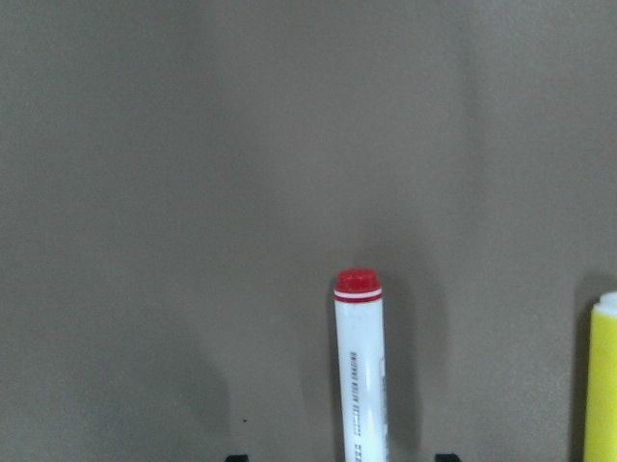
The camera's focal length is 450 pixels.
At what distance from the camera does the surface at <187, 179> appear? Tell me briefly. The surface at <187, 179> sits 0.147 meters from the camera.
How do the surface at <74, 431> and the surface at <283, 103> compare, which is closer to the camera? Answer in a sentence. Weighing the surface at <74, 431> against the surface at <283, 103> for camera distance, the nearer is the surface at <283, 103>.
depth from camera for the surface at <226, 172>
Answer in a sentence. The camera sees the surface at <226, 172> at a depth of 0.145 meters.
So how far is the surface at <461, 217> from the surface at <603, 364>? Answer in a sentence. The segment joining the surface at <461, 217> and the surface at <603, 364> has a length of 0.058 meters.
